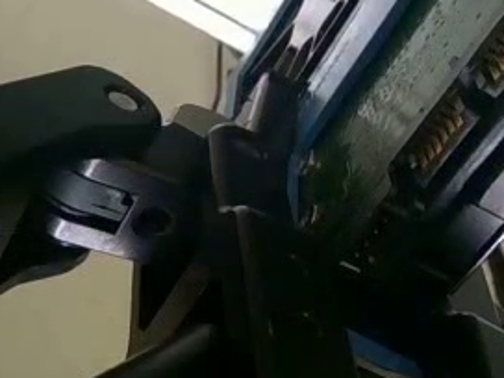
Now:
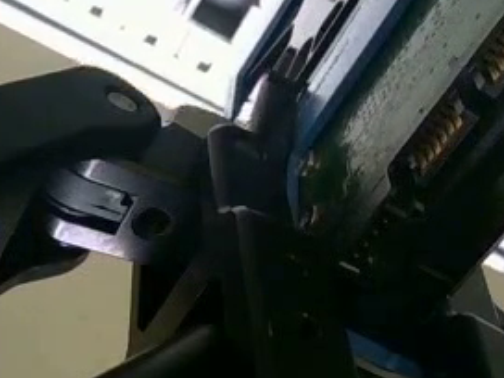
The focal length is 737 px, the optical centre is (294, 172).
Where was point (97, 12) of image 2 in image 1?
out of view
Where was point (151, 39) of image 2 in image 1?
out of view
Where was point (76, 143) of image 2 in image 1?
on the gripper
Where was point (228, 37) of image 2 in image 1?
out of view
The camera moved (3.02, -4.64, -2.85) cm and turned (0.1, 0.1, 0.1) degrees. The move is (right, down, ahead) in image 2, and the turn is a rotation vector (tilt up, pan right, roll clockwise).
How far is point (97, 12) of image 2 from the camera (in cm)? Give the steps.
Match in image 1: out of view, so can't triangulate
Depth by eye: about 49.3 cm
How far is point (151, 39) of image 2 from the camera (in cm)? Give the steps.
Match in image 1: out of view, so can't triangulate
Depth by eye: about 50.3 cm
